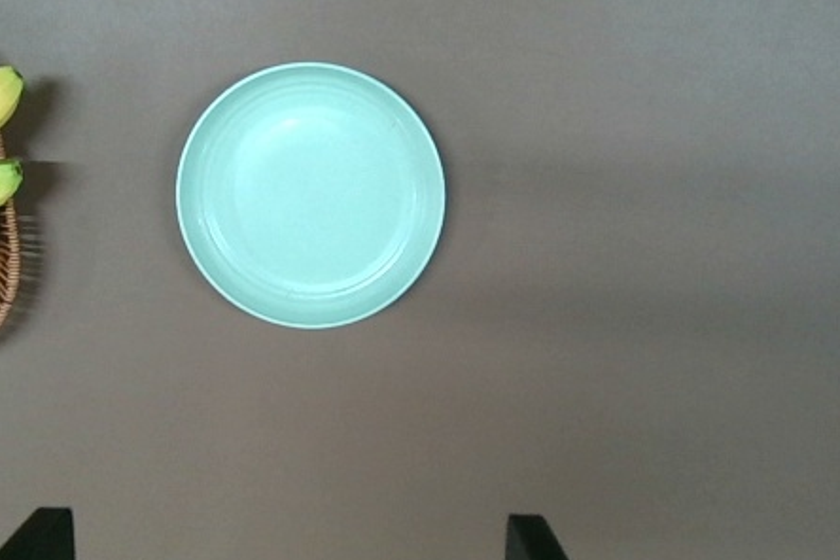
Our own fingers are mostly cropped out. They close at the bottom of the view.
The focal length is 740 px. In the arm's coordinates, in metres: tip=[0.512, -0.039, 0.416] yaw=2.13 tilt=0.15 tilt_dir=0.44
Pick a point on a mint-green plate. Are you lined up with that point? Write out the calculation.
Mint-green plate: pixel (313, 176)
Going straight down, the gripper lands at: (332, 231)
Offset right in the image ≈ -0.013 m
Offset up in the image ≈ 0.043 m
Image right, in the arm's axes = (cos(yaw), sin(yaw)) = (cos(2.13), sin(2.13)) = (-0.531, 0.848)
Image up, in the arm's axes = (-sin(yaw), cos(yaw)) = (-0.848, -0.531)
Move = offset right × image right + offset up × image up = -0.013 × (-0.531, 0.848) + 0.043 × (-0.848, -0.531) = (-0.030, -0.034) m
Target = tip + move = (0.512, -0.039) + (-0.030, -0.034) = (0.482, -0.073) m
Distance to move = √((-0.030)² + (-0.034)²) = 0.045 m
Lined up (within 0.02 m)? 0.045 ≥ 0.02, so no
